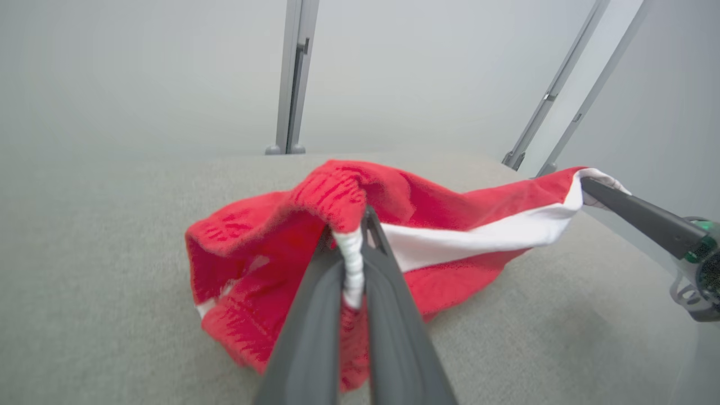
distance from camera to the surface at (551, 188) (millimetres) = 223
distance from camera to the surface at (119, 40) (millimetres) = 453
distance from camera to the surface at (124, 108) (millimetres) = 514
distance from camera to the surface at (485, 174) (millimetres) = 506
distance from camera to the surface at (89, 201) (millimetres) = 227
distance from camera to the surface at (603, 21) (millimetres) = 864
